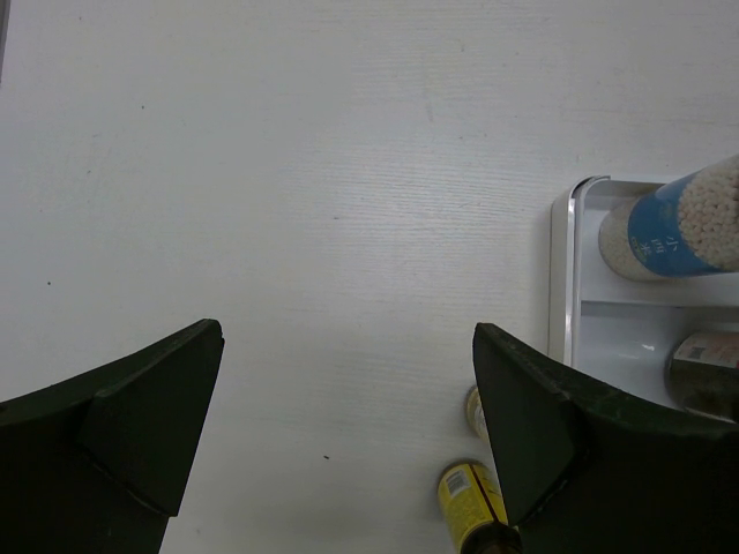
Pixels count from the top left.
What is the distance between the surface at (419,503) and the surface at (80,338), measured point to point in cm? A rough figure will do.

30 cm

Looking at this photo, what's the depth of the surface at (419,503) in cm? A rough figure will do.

33 cm

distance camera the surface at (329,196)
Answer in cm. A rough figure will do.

36 cm

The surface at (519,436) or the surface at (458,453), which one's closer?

The surface at (519,436)

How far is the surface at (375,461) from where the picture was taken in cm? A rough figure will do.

34 cm

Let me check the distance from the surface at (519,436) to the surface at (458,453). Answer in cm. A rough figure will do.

25 cm

